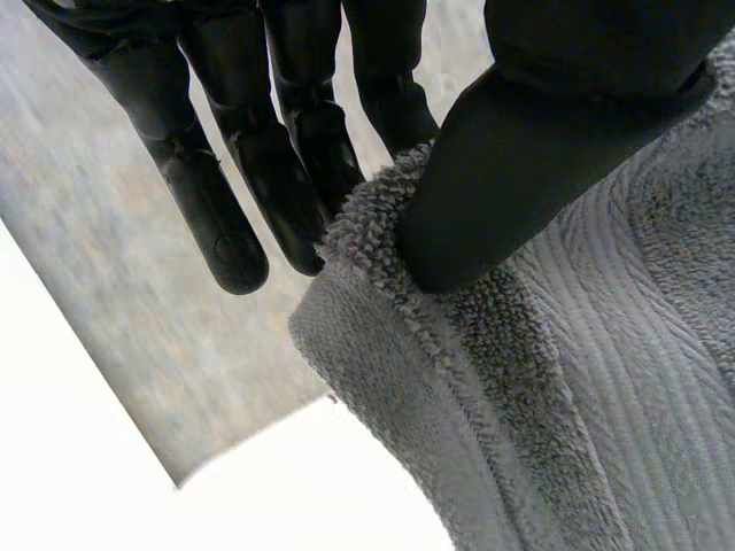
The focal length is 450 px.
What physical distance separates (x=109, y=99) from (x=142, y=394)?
43.0 cm

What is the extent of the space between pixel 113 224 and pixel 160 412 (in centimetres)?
28.9

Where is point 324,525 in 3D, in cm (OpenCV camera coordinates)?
(-4.2, 23.6, 42.9)

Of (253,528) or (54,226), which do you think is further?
(54,226)

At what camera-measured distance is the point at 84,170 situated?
628 mm

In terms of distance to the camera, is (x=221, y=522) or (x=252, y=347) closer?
(x=221, y=522)

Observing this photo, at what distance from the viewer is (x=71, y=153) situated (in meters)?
0.622

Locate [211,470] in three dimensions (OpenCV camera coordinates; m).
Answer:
(-0.234, 0.285, 0.668)

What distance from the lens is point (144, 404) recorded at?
67.7cm

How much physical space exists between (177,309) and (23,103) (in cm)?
34.2

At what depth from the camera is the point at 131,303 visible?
65.9 cm

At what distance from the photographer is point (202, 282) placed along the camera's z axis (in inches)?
26.62

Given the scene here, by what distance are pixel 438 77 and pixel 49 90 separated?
56.1cm

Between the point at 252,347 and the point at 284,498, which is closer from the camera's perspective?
the point at 284,498

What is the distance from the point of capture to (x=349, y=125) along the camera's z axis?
2.294 feet

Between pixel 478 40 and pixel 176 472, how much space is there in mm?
834

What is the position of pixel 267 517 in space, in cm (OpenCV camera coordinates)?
(-11.0, 25.9, 48.6)

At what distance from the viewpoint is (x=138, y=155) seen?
641 millimetres

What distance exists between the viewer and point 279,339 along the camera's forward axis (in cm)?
70.9

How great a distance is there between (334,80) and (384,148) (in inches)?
4.95

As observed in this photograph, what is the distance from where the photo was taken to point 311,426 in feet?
2.102
